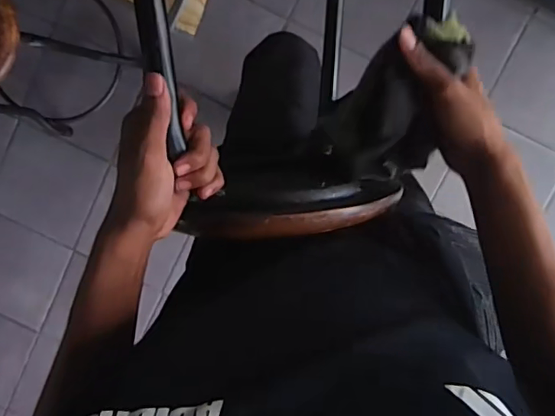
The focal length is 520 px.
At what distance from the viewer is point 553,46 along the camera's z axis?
134.2 cm

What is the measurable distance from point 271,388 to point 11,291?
153.6 centimetres

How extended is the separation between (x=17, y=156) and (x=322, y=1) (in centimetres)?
99.5

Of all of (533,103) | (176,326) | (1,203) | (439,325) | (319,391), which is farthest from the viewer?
(1,203)

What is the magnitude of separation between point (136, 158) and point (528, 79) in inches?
51.66

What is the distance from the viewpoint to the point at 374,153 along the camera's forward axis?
1.506 ft

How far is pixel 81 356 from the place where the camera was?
1.312 ft

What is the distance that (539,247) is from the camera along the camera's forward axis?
1.349 ft

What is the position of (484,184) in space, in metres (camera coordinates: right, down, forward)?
(0.174, -0.020, 0.427)

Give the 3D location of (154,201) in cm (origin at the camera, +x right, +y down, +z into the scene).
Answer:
(-9.2, -0.5, 38.9)

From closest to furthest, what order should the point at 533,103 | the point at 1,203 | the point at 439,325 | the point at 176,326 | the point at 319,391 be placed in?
the point at 319,391 < the point at 439,325 < the point at 176,326 < the point at 533,103 < the point at 1,203

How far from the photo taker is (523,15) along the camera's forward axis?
4.351ft

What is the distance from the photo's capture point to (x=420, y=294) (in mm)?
415

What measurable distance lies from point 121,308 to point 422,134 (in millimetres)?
287

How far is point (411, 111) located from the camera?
0.431 metres

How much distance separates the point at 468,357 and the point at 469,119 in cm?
18.5

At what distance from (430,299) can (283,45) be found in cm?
56.2

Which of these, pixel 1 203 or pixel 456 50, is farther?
pixel 1 203

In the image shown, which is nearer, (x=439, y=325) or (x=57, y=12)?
(x=439, y=325)

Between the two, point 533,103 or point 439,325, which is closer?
point 439,325

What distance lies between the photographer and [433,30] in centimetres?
41.1

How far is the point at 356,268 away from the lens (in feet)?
1.413

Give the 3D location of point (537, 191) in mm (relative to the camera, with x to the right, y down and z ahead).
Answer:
(740, -48, 1440)
